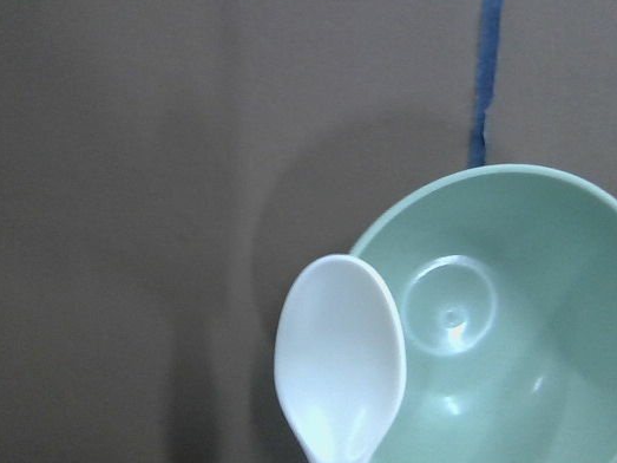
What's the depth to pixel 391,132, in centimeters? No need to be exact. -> around 25 cm
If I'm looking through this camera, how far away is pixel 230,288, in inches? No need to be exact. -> around 10 in
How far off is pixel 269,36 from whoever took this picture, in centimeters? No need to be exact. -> around 24 cm
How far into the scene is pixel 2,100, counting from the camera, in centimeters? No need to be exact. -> around 23 cm
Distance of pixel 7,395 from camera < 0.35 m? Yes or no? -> yes
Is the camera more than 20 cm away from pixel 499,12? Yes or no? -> yes
